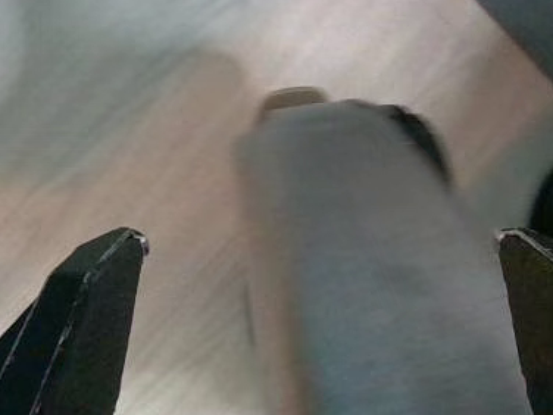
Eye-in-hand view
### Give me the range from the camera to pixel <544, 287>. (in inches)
The camera is 3.7 inches from pixel <544, 287>.

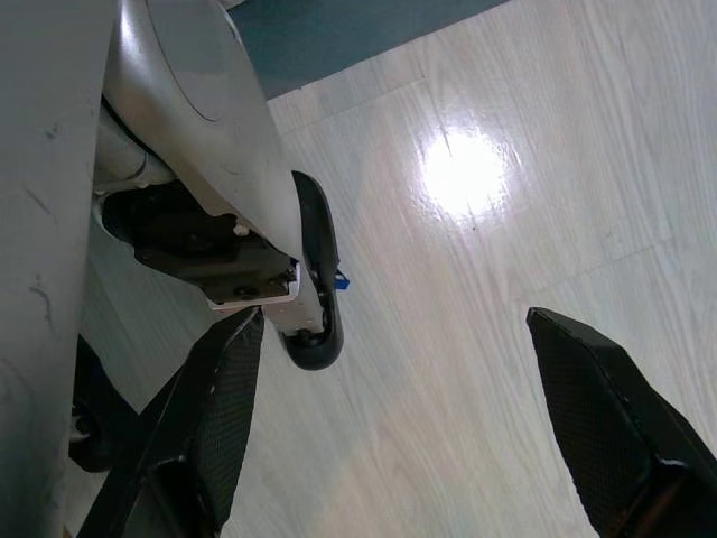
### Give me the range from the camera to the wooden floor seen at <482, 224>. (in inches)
The camera is 18.8 inches from the wooden floor seen at <482, 224>.

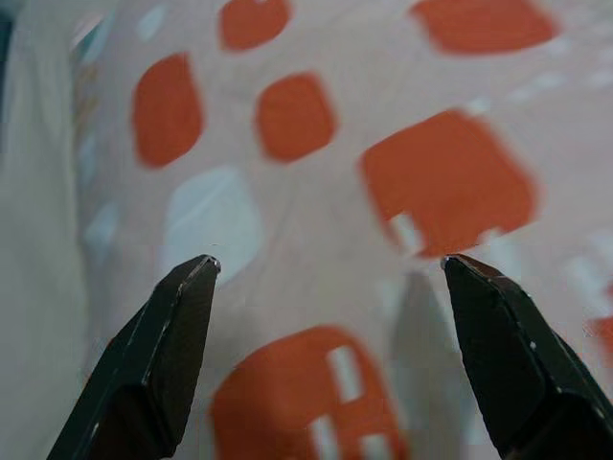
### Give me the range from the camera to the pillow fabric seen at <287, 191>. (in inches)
The camera is 6.8 inches from the pillow fabric seen at <287, 191>.

